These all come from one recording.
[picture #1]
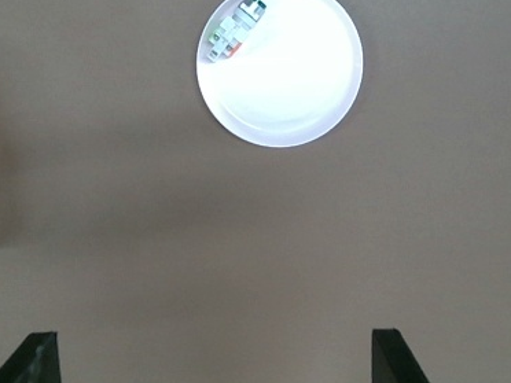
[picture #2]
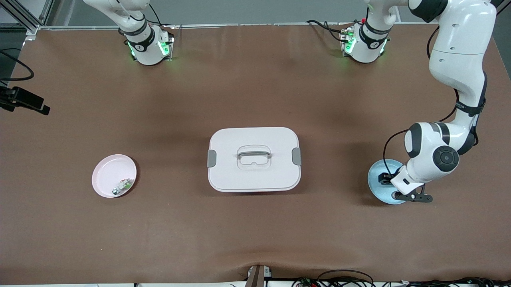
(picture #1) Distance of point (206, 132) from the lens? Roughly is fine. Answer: About 618 millimeters from the camera.
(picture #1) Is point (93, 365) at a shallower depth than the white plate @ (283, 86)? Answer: no
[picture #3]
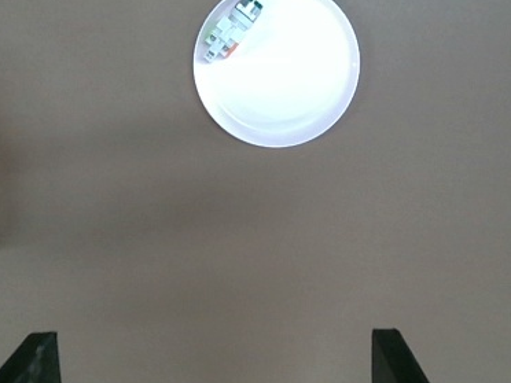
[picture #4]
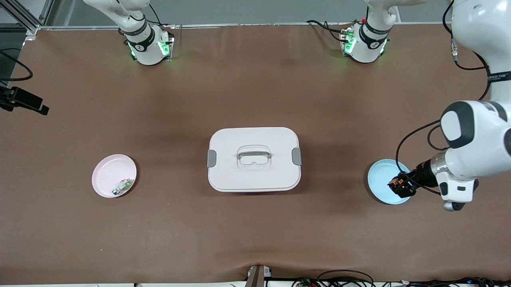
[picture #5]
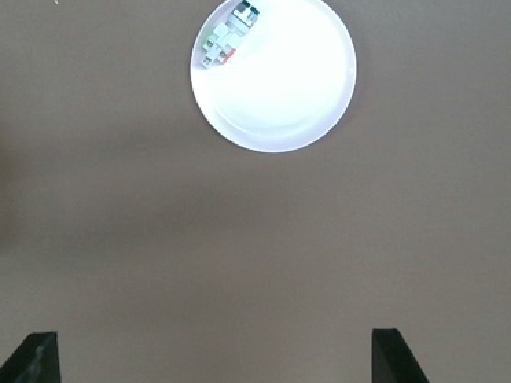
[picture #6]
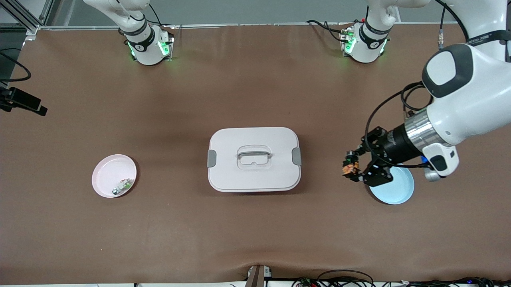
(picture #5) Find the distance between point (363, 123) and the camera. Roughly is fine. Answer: Estimated at 610 millimeters.
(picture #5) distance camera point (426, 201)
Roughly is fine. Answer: The depth is 632 millimeters.
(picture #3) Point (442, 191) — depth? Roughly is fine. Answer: Estimated at 629 millimeters.
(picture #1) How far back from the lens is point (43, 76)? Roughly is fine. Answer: The camera is 605 millimeters from point (43, 76).
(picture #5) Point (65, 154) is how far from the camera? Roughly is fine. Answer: It's about 629 millimeters away.
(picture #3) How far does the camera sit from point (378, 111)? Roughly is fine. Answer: 606 millimeters from the camera.
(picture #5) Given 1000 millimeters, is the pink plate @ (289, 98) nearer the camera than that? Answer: yes
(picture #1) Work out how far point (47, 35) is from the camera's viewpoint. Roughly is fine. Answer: Looks like 592 millimeters.
